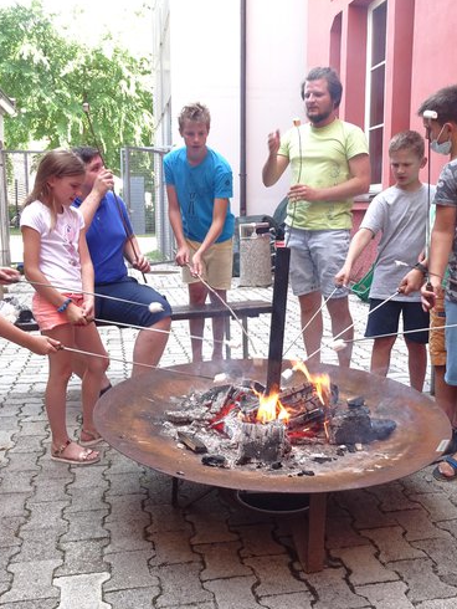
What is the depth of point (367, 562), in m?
2.691
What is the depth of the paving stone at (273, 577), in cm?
262.3
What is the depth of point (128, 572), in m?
2.646
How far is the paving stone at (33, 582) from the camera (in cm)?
256.8
